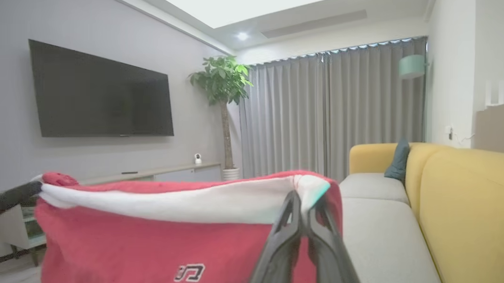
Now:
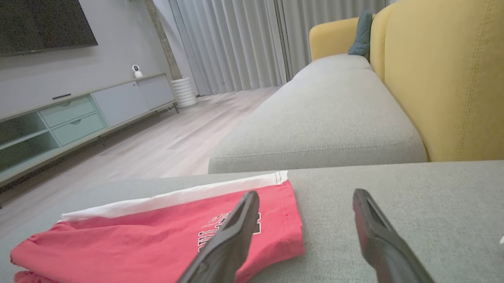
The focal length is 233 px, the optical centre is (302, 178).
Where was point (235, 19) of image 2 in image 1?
[288, 128]
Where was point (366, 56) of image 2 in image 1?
[402, 181]
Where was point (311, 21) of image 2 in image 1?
[353, 138]
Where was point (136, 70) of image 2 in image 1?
[197, 158]
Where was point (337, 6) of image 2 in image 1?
[377, 128]
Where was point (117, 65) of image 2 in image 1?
[183, 152]
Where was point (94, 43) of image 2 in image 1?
[171, 134]
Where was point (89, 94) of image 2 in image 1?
[152, 176]
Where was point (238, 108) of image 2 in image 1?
hidden
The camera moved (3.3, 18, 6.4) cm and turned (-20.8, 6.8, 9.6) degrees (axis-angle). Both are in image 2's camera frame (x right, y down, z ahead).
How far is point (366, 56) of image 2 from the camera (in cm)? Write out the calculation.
In image 1: (402, 181)
Lens distortion: small
With the camera's turn undone = (402, 181) rotated by (20.8, -6.8, -9.6) degrees = (369, 79)
Parallax in y = 79 - 56 = 23 px
Pixels from centre = 79 - 178 = -99 px
Depth = (focal length * move down - pixels from centre * move ahead) / parallax = (233 * 18 - (-99) * 6.4) / 23 = (4194 - (-633.6)) / 23 = 4827.6 / 23 = 209.9 cm
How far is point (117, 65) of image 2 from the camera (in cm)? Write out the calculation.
In image 1: (183, 152)
Lens distortion: too large to triangulate
Depth by eye: about 243.4 cm
